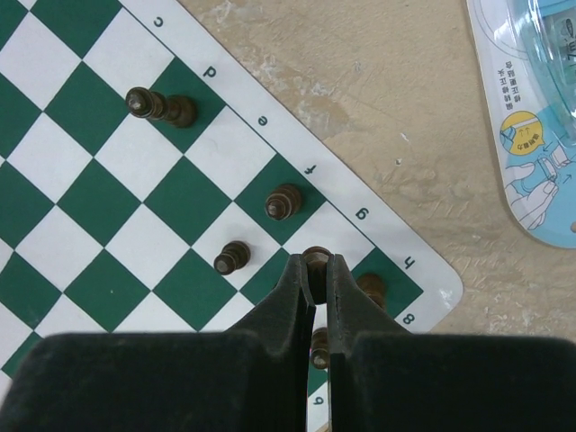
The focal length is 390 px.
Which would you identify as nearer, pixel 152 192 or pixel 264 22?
pixel 264 22

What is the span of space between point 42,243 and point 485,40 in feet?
0.886

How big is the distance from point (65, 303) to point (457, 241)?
23.3cm

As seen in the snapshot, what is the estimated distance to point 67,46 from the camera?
222 millimetres

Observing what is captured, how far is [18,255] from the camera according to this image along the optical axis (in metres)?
0.245

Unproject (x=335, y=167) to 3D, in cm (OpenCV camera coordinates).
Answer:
(2.6, -2.6, 21.0)

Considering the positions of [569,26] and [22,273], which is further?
[22,273]

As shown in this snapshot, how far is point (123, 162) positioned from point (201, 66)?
0.226 ft

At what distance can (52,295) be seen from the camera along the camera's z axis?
246mm

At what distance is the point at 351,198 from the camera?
0.211m

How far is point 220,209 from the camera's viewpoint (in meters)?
0.223

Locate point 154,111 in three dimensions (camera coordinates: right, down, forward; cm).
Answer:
(-5.8, -4.6, 17.8)

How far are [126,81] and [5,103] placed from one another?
0.236ft

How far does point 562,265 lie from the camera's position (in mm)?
200

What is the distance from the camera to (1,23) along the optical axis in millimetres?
226

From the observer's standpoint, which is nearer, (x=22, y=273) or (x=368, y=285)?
(x=368, y=285)

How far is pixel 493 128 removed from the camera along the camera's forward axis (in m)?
0.194

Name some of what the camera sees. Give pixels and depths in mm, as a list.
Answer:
- board (69,180): 233 mm
